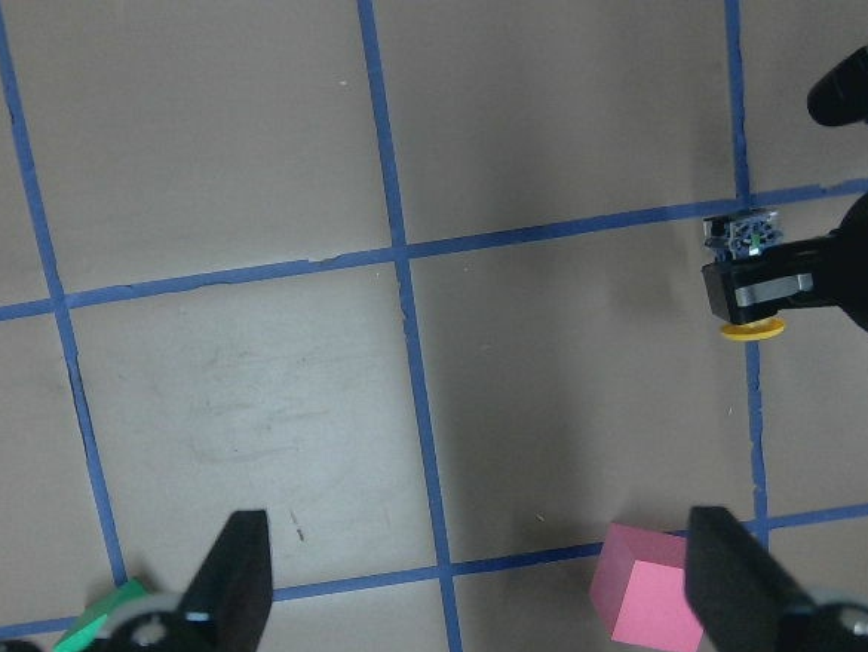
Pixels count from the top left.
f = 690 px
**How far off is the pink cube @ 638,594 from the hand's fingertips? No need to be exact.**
About 35 centimetres from the pink cube @ 638,594.

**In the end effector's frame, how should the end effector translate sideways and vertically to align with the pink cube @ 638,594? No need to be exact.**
You'd move 12 centimetres right and 18 centimetres down.

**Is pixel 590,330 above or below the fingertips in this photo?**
In the photo, pixel 590,330 is above the fingertips.

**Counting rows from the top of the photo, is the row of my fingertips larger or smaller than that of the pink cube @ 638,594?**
The row number is smaller for the fingertips.

